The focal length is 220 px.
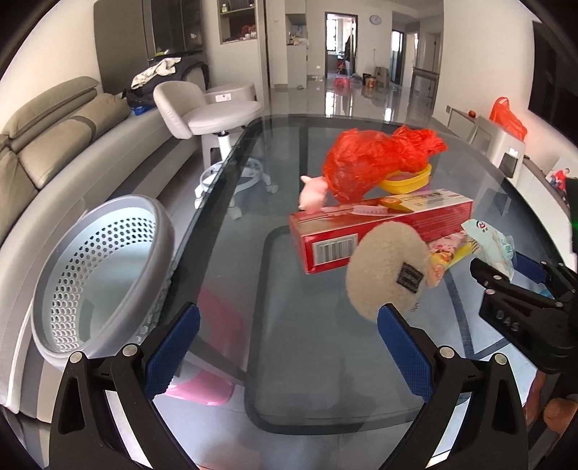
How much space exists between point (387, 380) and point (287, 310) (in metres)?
0.112

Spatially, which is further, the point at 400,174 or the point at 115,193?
the point at 115,193

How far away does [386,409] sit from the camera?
0.424 feet

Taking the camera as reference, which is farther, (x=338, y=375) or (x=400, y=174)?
(x=400, y=174)

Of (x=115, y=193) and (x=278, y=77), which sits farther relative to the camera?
(x=278, y=77)

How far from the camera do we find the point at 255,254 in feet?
0.777

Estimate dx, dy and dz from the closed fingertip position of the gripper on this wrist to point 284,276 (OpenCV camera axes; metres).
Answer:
(-0.004, -0.001, 0.090)

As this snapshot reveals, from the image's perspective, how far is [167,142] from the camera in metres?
0.818

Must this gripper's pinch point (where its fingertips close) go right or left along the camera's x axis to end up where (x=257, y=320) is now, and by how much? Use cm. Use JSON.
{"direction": "left", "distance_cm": 2.8}

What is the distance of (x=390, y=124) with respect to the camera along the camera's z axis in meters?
0.517

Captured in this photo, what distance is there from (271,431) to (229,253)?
18.1 cm

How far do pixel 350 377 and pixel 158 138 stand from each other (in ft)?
3.171

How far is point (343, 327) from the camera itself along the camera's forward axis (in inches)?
7.24

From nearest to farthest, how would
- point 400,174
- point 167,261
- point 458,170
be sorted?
point 167,261 → point 400,174 → point 458,170

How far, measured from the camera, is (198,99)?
76.5cm

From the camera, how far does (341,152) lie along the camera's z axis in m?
0.203

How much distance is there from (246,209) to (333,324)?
178 millimetres

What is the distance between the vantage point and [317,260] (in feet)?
0.563

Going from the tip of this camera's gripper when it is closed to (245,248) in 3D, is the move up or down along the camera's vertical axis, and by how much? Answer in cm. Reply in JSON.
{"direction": "up", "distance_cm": 2.8}

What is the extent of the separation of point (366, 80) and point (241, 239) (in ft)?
17.024

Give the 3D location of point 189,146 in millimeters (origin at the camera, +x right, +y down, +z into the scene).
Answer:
(-534, -511, 1020)

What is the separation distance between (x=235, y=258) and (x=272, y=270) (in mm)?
43

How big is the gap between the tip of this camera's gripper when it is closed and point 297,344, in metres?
0.070

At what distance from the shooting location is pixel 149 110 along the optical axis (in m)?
0.829

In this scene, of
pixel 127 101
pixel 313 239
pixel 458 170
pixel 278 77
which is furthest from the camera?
pixel 278 77

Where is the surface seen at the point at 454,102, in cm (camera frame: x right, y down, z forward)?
(178.0, -150.5, 150.4)

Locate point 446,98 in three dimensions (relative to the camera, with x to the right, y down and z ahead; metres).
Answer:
(1.800, -1.639, 1.640)
